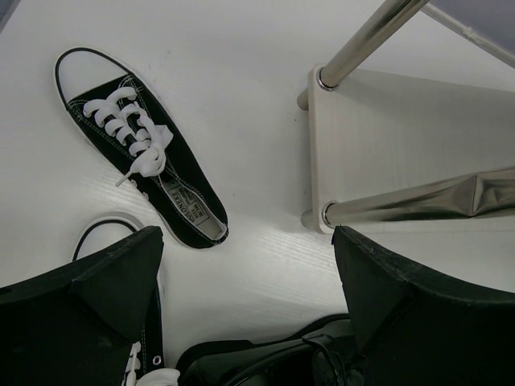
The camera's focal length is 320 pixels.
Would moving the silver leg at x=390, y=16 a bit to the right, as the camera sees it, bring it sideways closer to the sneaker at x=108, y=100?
no
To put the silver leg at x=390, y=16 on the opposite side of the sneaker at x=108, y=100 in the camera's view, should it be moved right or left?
left
